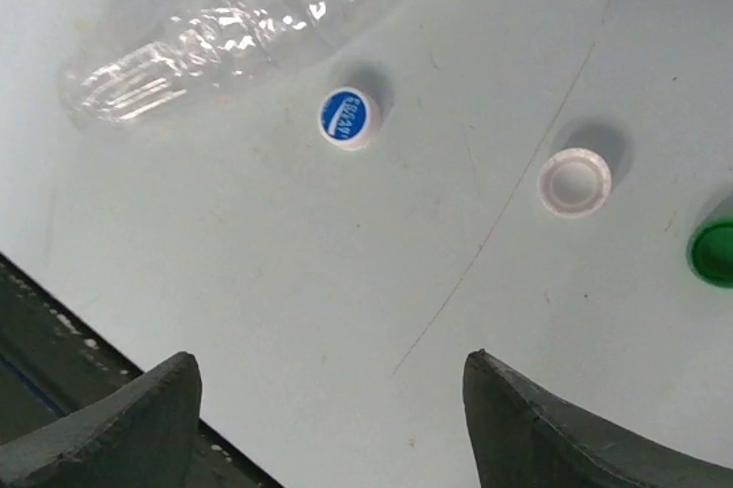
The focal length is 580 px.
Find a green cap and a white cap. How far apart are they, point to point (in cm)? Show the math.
Green cap: at (730, 250), depth ≈ 24.4 cm
White cap: at (574, 173), depth ≈ 26.3 cm
Difference in the image plane ≈ 7.0 cm
Depth difference = 26.3 − 24.4 = 1.9 cm
Distance = √(difference in the image plane² + depth difference²) = √(7.0² + 1.9²) = 7.3 cm
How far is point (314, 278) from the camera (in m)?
0.321
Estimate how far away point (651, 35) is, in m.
0.252
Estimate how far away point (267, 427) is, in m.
0.340
